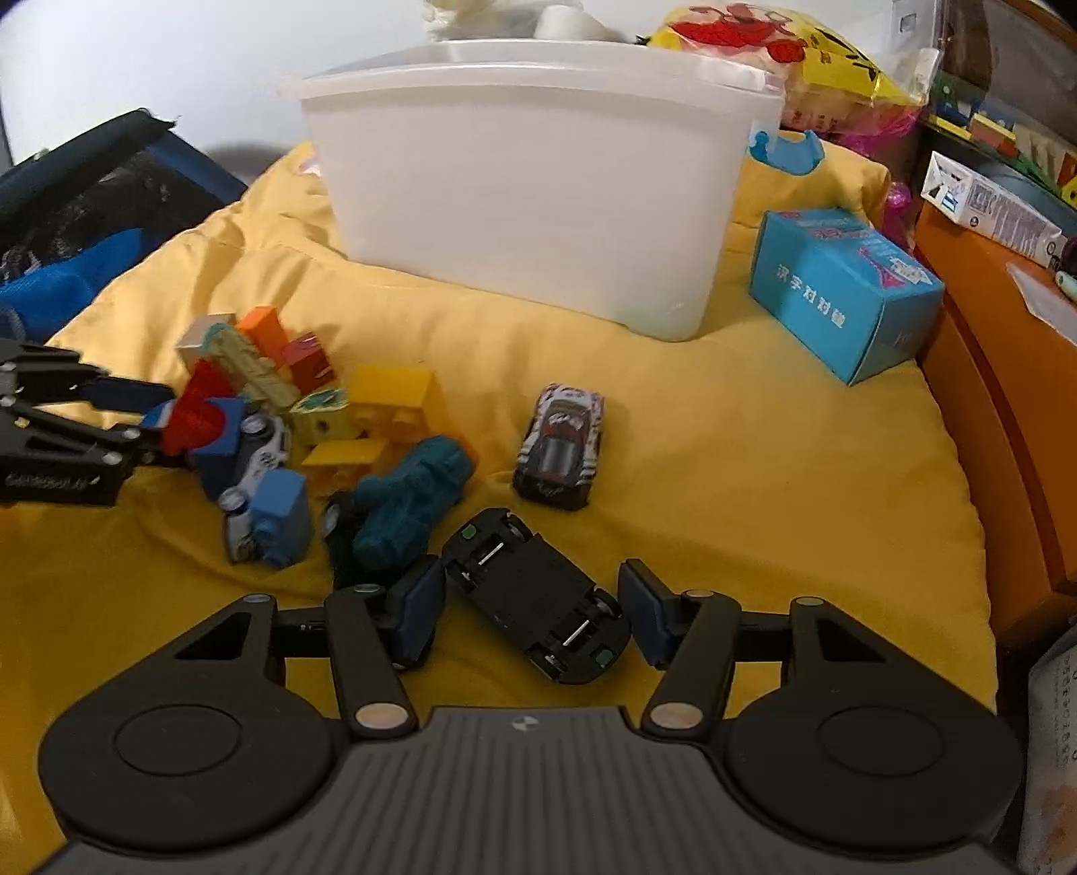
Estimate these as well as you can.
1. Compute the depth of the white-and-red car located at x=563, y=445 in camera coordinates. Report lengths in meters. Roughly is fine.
About 0.17 m
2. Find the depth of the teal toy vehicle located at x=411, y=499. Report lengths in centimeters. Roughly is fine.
About 15 cm
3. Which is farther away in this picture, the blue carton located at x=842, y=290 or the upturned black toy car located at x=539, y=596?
The blue carton
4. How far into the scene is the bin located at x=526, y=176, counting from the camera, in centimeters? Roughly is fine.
About 20 cm
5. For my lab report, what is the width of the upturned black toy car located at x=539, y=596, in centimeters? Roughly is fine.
About 3 cm
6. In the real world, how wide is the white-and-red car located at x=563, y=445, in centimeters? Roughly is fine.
About 3 cm
